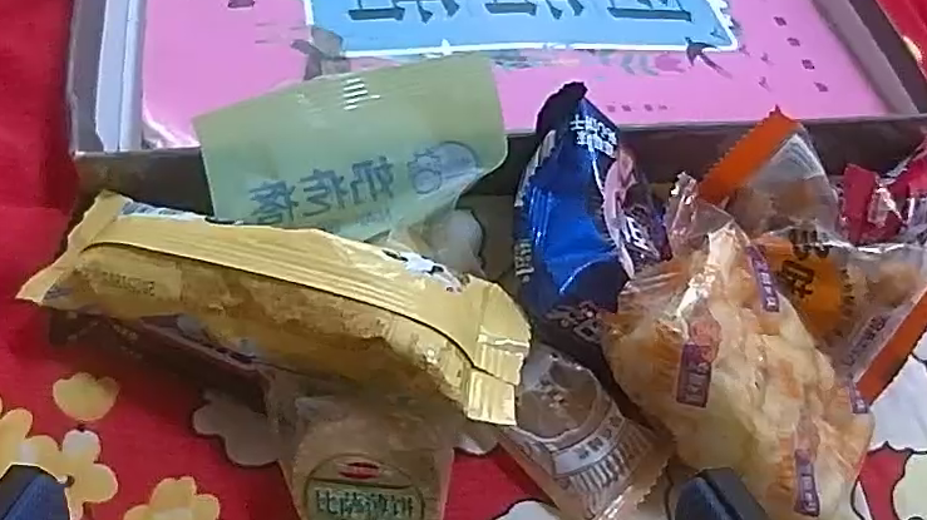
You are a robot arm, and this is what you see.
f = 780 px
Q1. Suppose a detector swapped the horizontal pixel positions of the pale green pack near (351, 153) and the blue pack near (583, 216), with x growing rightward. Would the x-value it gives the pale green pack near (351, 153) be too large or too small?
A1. too large

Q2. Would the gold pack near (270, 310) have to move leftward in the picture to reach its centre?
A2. no

